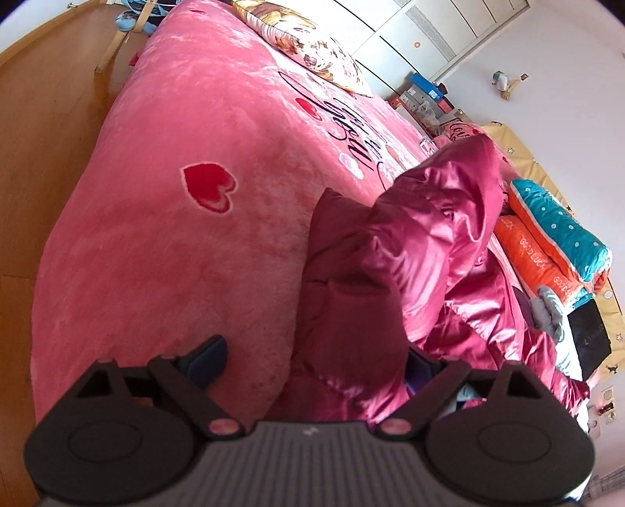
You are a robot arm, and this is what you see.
Of the two, the patterned pillow at column 309, row 43 and the pink heart-print bed cover at column 188, row 218, which is closest to the camera? the pink heart-print bed cover
I want to know how far the shiny crimson puffer jacket at column 422, row 250 is from the camera. Say it as you would aloud. fourteen centimetres
Find the depth of the spot at column 464, row 97. Say it as you would aloud. one hundred seventy-four centimetres
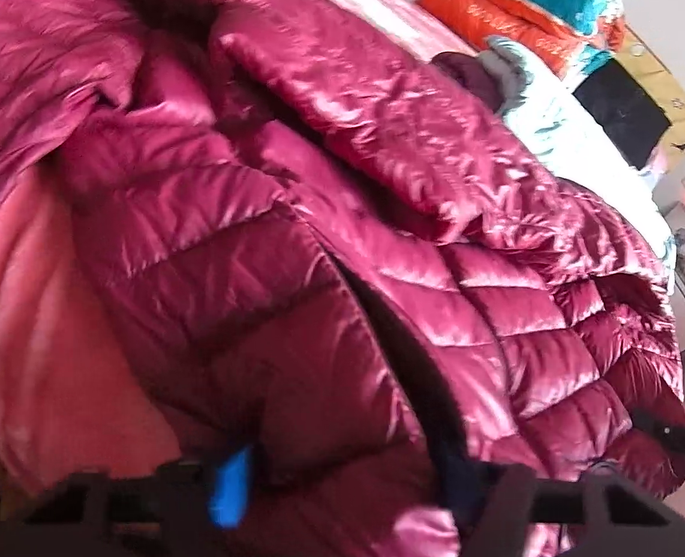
Of the two, the spot at column 484, row 16 and the pink blanket-covered bed at column 69, row 337, which is closest to the camera? the pink blanket-covered bed at column 69, row 337
I want to know how far the spot at column 466, row 30 is from the camera. Say it as you would aloud. one hundred twenty-three centimetres
Find the depth of the spot at column 302, row 291. Say it as you would aloud. thirteen centimetres
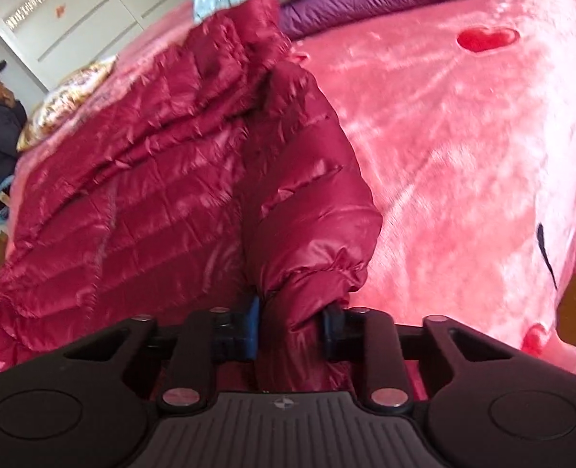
Of the two, the spot at column 501, row 432 and the spot at column 476, row 247, which is closest to the camera? the spot at column 501, row 432
I want to know how far the spot at column 462, row 237 is from the camera. Say it as you would aloud. seventeen centimetres
Find the depth of the spot at column 443, row 238. Say it as you would aloud. eighteen centimetres
